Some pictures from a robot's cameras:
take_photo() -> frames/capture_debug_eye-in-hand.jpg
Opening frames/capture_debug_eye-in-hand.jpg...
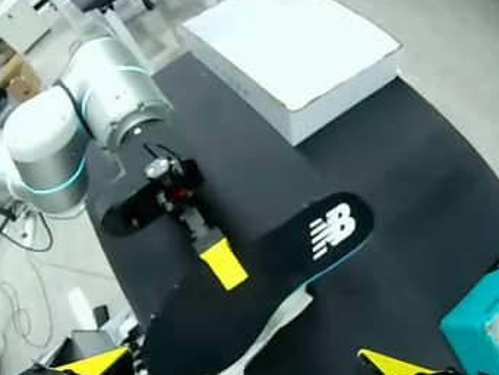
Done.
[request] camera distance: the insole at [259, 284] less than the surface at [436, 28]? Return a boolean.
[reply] True
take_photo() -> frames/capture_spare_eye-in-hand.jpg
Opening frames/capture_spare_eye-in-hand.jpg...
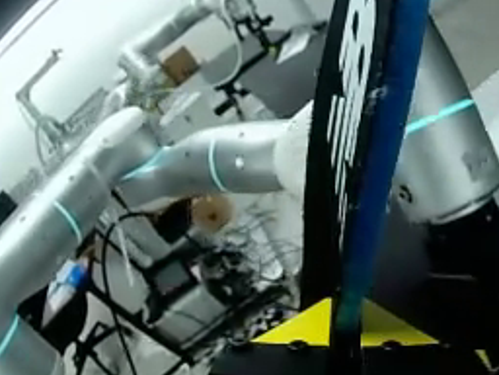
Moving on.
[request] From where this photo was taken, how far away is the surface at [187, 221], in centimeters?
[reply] Around 261.9 centimetres.
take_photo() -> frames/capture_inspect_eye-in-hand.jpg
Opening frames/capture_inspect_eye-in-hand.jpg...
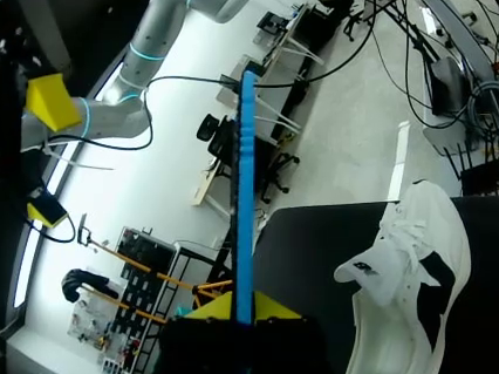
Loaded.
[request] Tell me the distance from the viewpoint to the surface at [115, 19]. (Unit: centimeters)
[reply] Around 267.0 centimetres.
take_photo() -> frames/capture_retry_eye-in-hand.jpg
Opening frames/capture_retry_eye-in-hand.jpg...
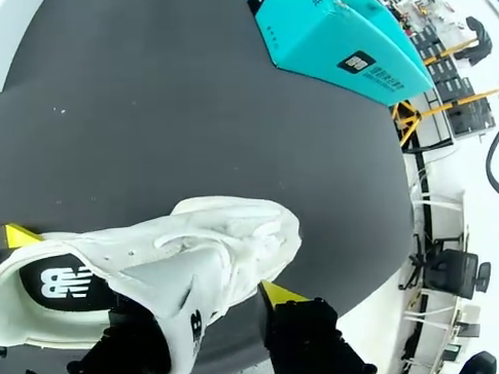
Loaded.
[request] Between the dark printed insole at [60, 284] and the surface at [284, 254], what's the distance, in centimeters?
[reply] Around 20.4 centimetres.
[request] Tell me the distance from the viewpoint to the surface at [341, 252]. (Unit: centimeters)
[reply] Around 30.6 centimetres.
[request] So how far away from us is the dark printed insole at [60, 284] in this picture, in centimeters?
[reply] Around 11.2 centimetres.
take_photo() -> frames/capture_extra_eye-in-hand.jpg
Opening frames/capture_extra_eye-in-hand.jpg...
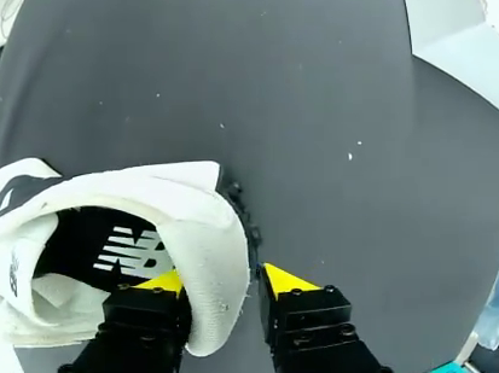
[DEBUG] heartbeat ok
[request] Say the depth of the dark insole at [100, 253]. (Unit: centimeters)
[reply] Around 13.5 centimetres.
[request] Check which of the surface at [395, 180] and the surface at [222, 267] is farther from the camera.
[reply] The surface at [395, 180].
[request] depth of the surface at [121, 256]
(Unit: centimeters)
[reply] Around 13.6 centimetres.
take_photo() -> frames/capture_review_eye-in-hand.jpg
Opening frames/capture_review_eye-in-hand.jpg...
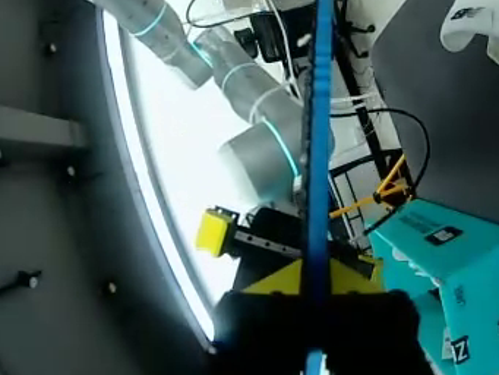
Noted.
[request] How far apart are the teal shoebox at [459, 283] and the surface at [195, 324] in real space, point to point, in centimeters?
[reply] Around 325.8 centimetres.
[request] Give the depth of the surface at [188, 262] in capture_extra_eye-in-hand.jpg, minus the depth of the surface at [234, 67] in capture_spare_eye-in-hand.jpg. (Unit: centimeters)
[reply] -287.8 centimetres.
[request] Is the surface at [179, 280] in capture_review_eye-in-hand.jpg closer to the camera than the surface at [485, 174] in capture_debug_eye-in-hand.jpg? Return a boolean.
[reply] False
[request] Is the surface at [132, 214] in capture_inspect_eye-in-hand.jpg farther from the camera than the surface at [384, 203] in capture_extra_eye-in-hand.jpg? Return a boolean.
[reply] True
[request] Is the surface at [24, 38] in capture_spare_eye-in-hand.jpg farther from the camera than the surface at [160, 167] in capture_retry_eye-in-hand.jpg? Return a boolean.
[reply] True
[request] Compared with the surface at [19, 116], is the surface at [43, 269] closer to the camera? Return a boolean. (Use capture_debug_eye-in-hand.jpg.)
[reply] False
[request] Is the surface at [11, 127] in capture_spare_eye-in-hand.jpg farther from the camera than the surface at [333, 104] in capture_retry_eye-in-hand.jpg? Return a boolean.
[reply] True
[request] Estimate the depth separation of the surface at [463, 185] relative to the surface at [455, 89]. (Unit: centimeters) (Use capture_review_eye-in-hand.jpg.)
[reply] Around 8.1 centimetres.
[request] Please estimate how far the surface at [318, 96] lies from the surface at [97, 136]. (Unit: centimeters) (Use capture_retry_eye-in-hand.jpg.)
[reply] Around 32.8 centimetres.
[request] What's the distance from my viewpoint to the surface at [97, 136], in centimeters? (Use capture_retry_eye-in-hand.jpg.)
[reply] Around 18.2 centimetres.
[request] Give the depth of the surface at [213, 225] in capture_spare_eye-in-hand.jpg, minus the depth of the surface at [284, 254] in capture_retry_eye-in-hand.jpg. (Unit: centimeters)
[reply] 274.6 centimetres.
